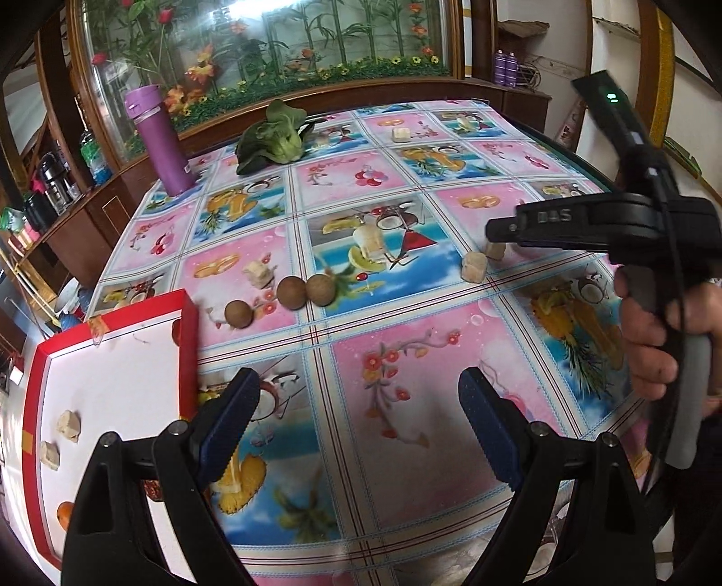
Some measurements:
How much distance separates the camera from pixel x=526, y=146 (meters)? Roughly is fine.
approximately 0.39 m
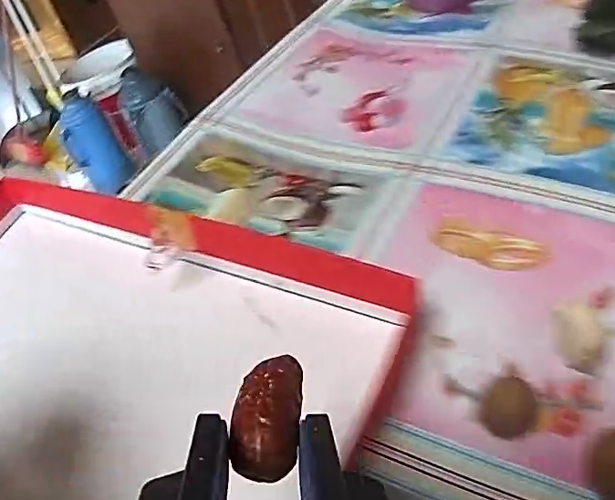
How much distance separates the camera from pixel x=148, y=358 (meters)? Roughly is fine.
approximately 0.23 m
